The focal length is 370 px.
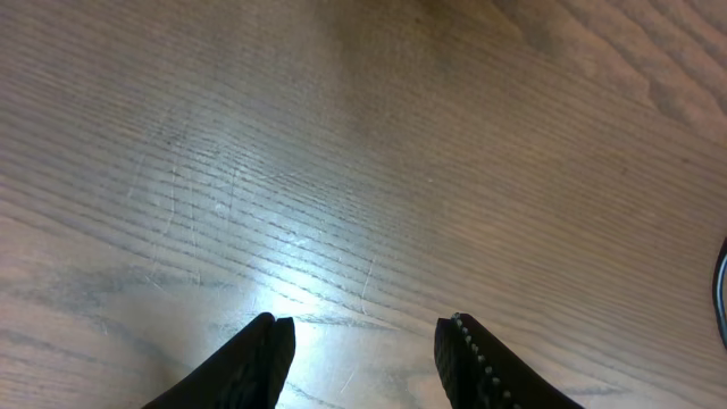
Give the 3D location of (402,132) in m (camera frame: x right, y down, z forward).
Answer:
(0.019, -0.038, 0.193)

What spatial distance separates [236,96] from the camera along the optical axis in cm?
17.9

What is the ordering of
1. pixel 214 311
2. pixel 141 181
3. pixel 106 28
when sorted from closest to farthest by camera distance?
pixel 106 28, pixel 141 181, pixel 214 311

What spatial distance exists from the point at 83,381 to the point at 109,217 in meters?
0.114

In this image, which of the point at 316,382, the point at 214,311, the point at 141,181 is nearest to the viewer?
the point at 141,181

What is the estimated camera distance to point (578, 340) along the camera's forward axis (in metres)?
0.256

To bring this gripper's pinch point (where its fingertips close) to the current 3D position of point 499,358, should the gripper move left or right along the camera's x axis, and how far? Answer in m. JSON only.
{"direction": "right", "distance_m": 0.026}

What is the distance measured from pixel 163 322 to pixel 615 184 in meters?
0.280

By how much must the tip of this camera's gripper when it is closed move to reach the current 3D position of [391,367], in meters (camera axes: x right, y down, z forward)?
(0.017, 0.075, 0.151)

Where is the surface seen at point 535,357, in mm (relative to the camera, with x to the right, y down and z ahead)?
(119, 107, 257)

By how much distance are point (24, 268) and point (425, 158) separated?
22.4 centimetres

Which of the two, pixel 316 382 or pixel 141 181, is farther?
pixel 316 382

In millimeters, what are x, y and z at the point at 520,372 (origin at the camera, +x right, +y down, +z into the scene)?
(27, 30, 65)

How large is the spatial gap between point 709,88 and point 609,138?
0.196 ft

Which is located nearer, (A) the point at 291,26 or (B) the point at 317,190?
(A) the point at 291,26

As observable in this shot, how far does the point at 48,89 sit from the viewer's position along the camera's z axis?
169 millimetres

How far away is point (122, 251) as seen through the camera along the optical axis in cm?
19.9

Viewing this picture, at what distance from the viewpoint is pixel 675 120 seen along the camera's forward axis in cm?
20.8

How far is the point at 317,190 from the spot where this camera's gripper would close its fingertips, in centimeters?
11.5

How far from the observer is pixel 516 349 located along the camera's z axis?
9.95 inches

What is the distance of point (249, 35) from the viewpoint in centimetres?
17.1

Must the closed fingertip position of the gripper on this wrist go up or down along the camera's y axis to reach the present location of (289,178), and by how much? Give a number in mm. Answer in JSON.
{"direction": "up", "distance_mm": 48}

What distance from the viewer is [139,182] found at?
0.616 ft

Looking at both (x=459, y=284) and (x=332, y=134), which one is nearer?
(x=332, y=134)

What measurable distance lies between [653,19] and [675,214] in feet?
0.389

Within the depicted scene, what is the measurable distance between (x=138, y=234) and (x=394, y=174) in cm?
14.2

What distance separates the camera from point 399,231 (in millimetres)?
213
